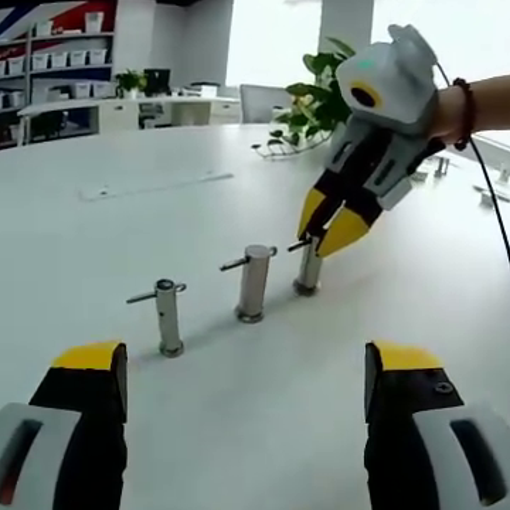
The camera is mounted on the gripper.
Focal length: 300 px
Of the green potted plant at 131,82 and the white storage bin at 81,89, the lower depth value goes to the green potted plant.
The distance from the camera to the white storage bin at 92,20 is 3.897 metres.
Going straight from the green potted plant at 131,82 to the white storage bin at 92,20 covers 2.357 metres.
